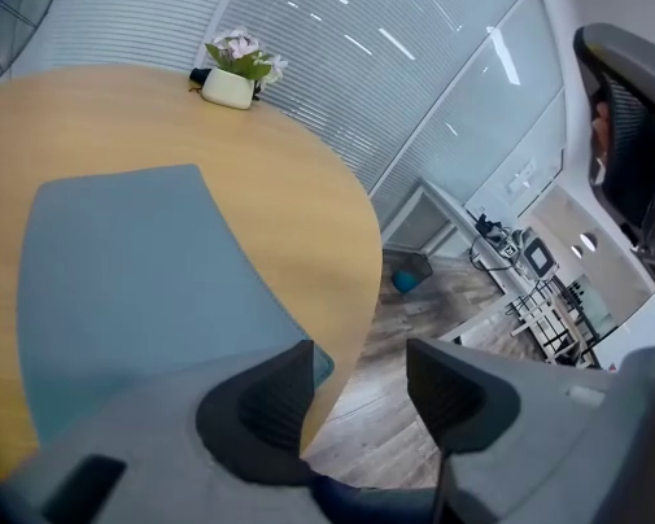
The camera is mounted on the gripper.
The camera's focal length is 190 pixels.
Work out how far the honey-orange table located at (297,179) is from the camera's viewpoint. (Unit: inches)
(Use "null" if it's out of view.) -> 11.4 inches from the camera.
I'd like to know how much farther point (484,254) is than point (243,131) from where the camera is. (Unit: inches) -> Estimated 20.7 inches.
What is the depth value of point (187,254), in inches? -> Close to 5.0 inches.
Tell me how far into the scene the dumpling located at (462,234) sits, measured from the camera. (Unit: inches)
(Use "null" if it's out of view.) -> null
